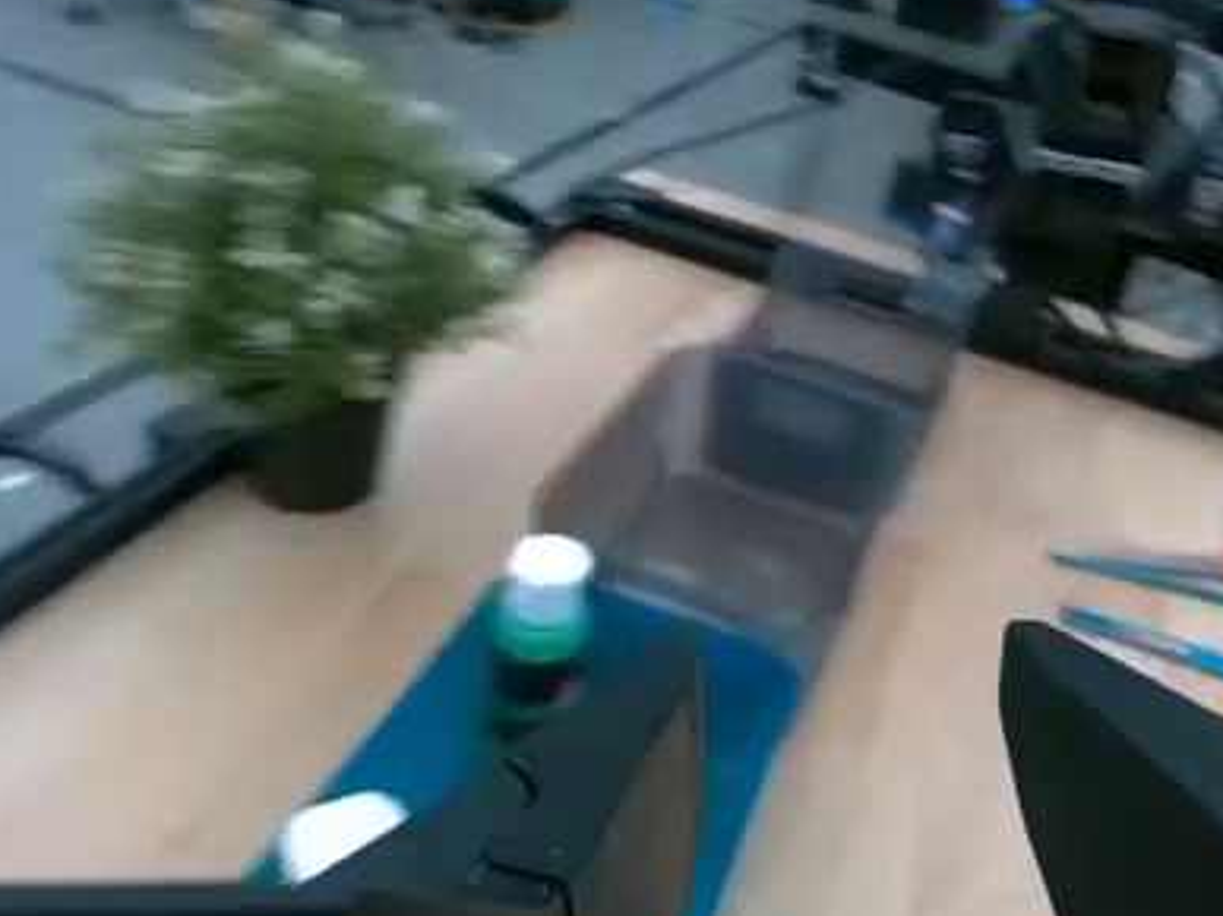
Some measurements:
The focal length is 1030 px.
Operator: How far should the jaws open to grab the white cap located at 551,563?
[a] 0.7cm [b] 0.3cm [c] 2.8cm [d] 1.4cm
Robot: [c]
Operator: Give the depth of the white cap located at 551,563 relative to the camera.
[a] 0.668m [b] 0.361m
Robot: [b]
